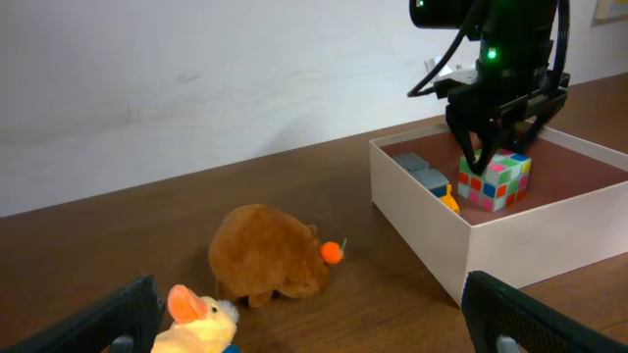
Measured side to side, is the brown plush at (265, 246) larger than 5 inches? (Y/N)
N

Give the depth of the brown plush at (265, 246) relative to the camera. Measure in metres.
0.284 metres

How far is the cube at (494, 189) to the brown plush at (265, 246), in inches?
10.9 inches

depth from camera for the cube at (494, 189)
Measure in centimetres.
37.5 centimetres

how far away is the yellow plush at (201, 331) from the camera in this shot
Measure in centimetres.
24.1 centimetres

